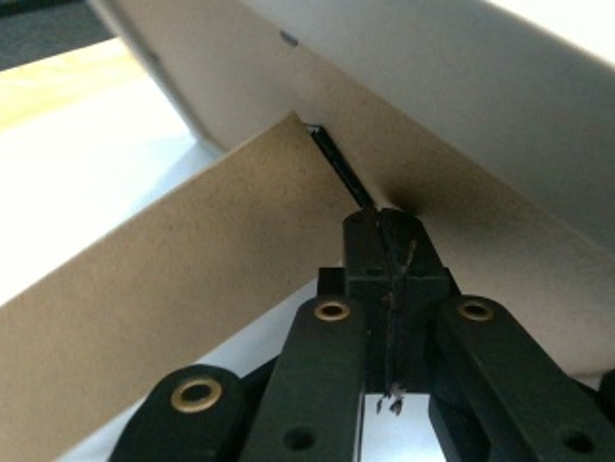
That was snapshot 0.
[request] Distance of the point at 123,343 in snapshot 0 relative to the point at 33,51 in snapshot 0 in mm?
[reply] Close to 1622 millimeters.
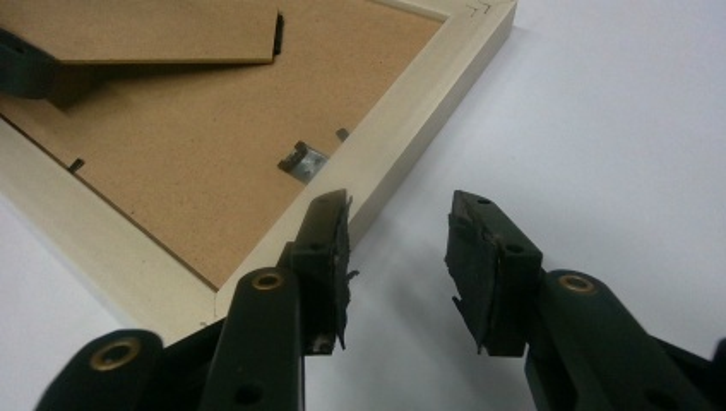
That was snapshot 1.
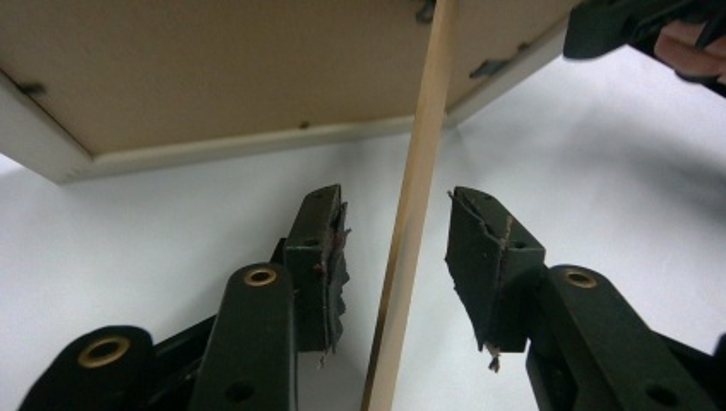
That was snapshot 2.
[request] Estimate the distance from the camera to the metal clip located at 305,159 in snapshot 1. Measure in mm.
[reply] The camera is 155 millimeters from the metal clip located at 305,159 in snapshot 1.
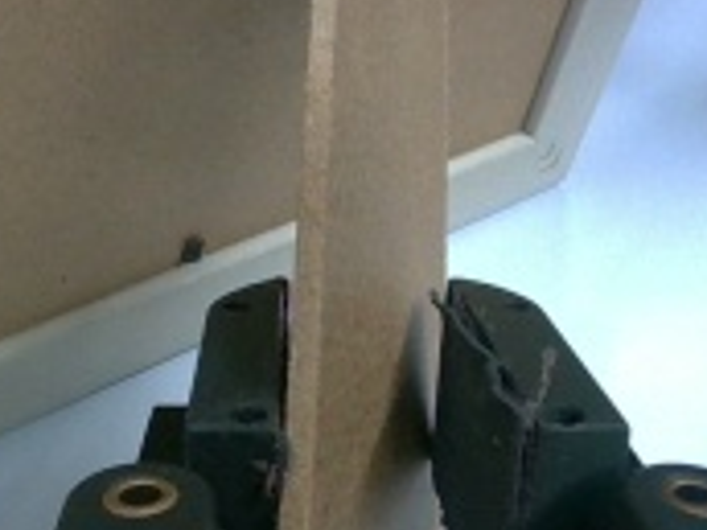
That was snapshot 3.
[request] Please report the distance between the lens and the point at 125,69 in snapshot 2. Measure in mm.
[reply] 126 millimeters.
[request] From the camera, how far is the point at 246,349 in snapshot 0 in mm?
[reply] That's 204 millimeters.
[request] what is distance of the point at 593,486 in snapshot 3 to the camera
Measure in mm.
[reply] I'd estimate 78 millimeters.
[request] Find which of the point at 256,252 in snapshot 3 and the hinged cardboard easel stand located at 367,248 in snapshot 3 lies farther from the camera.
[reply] The point at 256,252 in snapshot 3 is further away.
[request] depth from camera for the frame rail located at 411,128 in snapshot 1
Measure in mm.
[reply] Roughly 139 millimeters.
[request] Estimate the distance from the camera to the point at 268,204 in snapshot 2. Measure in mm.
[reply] The depth is 210 millimeters.
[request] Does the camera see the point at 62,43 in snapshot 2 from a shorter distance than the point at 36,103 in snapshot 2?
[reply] yes
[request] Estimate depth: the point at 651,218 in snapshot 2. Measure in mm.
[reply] 269 millimeters or so.
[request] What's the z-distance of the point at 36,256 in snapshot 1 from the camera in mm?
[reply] Close to 160 millimeters.
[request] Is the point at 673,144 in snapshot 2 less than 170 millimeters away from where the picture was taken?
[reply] no
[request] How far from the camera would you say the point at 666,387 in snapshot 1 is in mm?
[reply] Roughly 46 millimeters.
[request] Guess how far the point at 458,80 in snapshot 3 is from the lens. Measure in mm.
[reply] The point at 458,80 in snapshot 3 sits about 223 millimeters away.
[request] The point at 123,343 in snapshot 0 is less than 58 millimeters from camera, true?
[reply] no
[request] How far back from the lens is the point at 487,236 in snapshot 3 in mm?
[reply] 250 millimeters, roughly.
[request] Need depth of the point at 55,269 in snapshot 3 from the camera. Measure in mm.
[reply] Close to 174 millimeters.
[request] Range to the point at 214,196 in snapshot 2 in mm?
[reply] Around 205 millimeters.
